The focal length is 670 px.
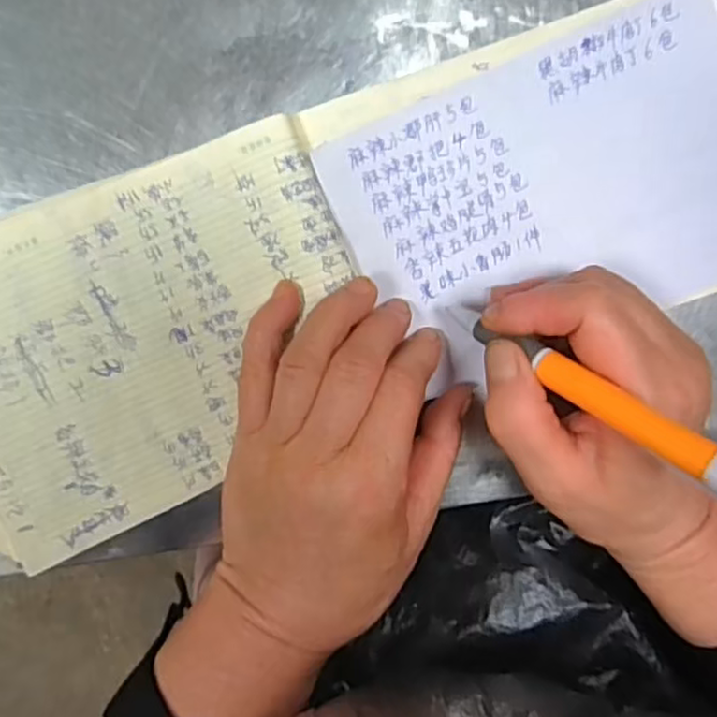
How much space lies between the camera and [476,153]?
27.6cm

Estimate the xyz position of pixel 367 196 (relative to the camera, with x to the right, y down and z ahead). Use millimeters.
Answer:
(3, -68, 274)

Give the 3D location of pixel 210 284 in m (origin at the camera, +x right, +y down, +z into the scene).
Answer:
(-0.061, -0.032, 0.276)

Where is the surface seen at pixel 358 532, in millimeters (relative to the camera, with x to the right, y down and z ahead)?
(0, 60, 247)

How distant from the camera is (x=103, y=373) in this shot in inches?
10.88

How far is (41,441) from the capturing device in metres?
0.275

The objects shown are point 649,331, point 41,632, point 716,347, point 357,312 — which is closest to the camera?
point 649,331

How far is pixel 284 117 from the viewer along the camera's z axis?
26.1 centimetres

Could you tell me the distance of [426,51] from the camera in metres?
0.272

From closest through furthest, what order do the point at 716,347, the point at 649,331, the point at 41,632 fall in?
the point at 649,331 < the point at 716,347 < the point at 41,632

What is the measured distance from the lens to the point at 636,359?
0.727 ft

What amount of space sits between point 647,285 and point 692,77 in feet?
0.291

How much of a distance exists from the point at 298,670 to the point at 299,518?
6.5 centimetres

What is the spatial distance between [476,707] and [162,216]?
0.207 meters

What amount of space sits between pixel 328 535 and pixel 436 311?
0.334ft

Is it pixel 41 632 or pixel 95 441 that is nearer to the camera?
pixel 95 441

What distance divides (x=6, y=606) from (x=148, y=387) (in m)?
0.897

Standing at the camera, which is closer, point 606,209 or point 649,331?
point 649,331

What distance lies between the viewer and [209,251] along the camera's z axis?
273 mm

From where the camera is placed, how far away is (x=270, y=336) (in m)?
0.264

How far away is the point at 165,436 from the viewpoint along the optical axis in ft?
0.929

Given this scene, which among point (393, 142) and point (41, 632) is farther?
point (41, 632)

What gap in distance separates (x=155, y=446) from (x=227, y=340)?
5.3cm
